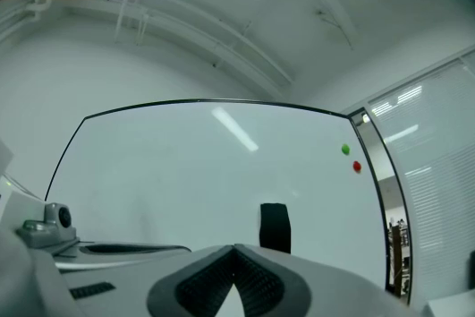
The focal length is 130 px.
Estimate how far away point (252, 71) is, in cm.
159.9
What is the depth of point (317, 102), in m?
1.39
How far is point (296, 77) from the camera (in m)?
1.76
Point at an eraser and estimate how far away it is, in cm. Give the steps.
Location: (274, 227)
Edges: (259, 228), (291, 228)
Span in the image = 291 - 259 = 32 px
Physical span ~ 5.6 cm
Depth = focal length * physical span / span in the image = 130 * 5.6 / 32 = 22.8 cm
